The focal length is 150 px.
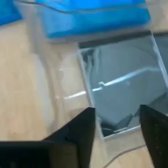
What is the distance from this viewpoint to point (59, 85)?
251 millimetres

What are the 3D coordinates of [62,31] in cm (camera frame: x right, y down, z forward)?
(-3.4, -8.4, 24.6)

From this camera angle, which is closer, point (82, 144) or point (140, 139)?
point (82, 144)

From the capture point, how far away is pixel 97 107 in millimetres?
238

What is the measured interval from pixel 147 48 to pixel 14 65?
0.231 m

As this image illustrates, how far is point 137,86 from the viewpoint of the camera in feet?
0.811

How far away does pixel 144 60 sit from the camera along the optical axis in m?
0.263

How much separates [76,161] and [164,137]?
0.042 m

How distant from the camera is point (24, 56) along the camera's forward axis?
10.19 inches

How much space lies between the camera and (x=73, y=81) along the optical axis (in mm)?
253

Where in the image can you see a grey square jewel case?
[135, 84]

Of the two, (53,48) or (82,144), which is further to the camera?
(53,48)

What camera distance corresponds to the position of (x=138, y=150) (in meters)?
0.226

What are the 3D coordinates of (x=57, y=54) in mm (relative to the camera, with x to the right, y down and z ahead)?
(-43, -49, 262)

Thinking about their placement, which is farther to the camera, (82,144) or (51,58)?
(51,58)

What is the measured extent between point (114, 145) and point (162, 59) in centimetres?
17.6

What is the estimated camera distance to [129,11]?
0.860 ft

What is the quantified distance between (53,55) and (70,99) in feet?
0.260
